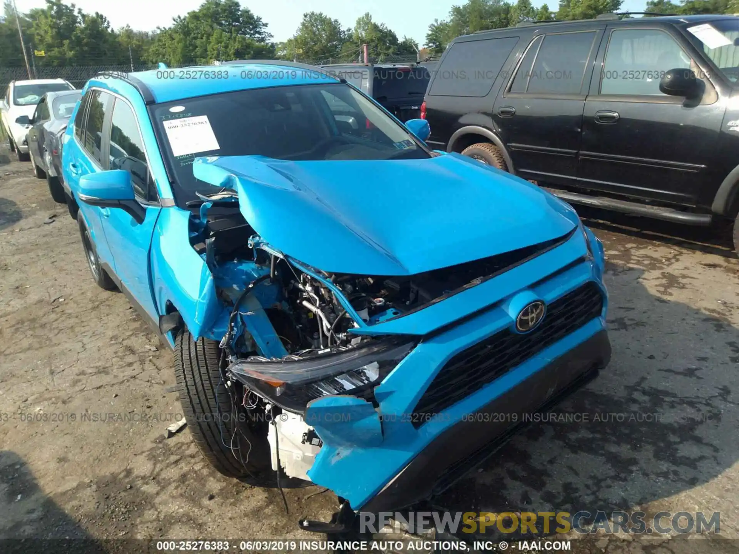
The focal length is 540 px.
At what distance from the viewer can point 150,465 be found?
9.40ft

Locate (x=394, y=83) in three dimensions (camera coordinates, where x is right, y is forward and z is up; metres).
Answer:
(0.50, 10.85, 3.88)

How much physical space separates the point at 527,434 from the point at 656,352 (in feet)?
3.98

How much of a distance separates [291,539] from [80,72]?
31.9 metres

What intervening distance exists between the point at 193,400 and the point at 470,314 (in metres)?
1.32

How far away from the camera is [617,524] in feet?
7.57

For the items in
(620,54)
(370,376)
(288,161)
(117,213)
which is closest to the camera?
(370,376)

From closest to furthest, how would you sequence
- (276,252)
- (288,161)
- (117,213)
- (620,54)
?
(276,252) → (288,161) → (117,213) → (620,54)

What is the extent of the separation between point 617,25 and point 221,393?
4.82 m

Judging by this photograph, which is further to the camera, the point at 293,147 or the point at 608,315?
the point at 608,315

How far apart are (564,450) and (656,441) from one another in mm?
465

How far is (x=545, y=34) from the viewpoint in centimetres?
553

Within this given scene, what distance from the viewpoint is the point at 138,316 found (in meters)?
4.53

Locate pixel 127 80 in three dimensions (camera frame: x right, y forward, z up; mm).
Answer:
(-1592, 3564, 1293)

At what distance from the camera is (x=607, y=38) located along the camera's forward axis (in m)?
5.02

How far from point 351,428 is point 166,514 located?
127 centimetres

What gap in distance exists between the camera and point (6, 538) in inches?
97.3

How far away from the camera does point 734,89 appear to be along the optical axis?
419 cm

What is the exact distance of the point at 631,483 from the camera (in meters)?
2.50

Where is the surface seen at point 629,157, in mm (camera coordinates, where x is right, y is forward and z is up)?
(2309, 4801, 1063)

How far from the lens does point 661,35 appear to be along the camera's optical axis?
15.3ft

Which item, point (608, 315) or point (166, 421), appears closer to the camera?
point (166, 421)

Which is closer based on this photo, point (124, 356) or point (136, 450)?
point (136, 450)
